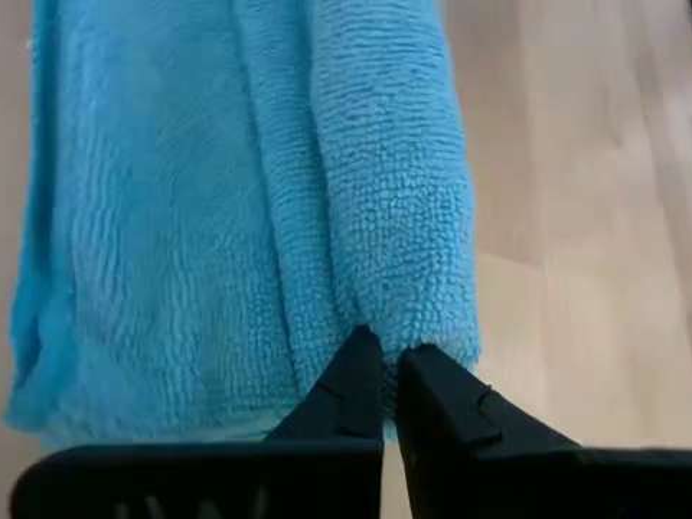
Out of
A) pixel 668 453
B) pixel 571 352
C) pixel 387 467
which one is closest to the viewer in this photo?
pixel 668 453

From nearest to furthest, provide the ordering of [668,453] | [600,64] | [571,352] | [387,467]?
[668,453], [387,467], [571,352], [600,64]

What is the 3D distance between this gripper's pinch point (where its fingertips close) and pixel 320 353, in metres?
0.016

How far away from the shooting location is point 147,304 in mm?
113

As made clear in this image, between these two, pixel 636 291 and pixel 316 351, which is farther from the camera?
pixel 636 291

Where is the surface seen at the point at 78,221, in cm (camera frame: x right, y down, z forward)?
(-6.4, -0.9, 11.0)

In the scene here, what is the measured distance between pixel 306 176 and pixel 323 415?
0.078 m

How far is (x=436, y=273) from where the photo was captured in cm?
10.4

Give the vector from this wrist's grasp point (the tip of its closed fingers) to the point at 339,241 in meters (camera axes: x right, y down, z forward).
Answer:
(-0.011, -0.025, 0.005)

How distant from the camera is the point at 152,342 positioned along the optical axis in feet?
0.361

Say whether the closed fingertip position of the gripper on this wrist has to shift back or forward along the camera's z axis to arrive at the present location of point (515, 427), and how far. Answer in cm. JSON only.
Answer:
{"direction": "back", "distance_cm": 5.0}

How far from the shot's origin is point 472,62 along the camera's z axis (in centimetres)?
20.4

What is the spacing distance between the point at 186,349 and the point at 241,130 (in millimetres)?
65

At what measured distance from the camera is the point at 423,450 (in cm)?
7.4

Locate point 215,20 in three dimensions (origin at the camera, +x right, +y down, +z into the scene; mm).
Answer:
(-41, -75, 147)

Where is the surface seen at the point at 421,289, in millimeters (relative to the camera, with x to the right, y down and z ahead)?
(17, 7, 103)

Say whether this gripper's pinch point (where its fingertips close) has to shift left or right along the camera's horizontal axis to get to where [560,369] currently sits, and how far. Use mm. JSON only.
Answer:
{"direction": "right", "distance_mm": 71}

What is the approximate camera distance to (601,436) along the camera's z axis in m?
0.174

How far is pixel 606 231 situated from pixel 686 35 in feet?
0.729

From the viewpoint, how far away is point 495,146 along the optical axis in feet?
0.639

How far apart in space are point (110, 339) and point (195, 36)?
0.094m

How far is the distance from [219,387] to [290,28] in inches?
4.21

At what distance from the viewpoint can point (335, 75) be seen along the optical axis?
12.2 centimetres

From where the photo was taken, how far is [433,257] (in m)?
0.106

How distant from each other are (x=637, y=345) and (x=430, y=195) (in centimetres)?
14.8

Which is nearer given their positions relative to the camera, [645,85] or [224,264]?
[224,264]
